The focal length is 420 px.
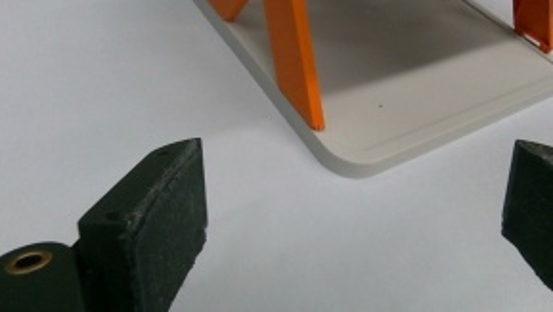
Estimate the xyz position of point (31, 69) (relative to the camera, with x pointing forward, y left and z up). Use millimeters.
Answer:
(238, 133, 47)

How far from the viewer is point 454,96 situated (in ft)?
0.863

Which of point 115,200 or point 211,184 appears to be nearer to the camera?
point 115,200

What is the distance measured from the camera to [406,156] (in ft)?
0.738

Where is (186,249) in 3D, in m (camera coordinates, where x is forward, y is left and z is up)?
(0.090, 0.018, -0.020)

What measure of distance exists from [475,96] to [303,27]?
0.138 metres

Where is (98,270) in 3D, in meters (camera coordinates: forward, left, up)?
(0.069, 0.028, -0.018)

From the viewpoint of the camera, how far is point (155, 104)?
233 millimetres

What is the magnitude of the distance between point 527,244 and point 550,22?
30.5cm

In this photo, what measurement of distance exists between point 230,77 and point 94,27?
3.70 inches

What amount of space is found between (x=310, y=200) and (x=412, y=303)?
65 millimetres

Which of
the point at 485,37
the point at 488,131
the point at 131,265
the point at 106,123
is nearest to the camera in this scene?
the point at 131,265

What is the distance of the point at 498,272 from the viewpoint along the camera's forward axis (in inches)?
7.45

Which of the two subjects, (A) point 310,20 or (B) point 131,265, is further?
(A) point 310,20

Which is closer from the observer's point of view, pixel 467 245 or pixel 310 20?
pixel 467 245

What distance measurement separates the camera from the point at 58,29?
0.264m

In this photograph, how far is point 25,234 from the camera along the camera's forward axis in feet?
0.576

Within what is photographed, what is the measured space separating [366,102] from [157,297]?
0.194m

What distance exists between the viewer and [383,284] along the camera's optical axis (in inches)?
7.05

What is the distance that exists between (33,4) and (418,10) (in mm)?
282

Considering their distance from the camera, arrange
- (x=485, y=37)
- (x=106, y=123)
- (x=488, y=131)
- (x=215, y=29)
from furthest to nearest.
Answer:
1. (x=485, y=37)
2. (x=215, y=29)
3. (x=488, y=131)
4. (x=106, y=123)

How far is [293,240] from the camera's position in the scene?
18.8 centimetres

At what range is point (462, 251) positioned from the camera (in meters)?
0.195
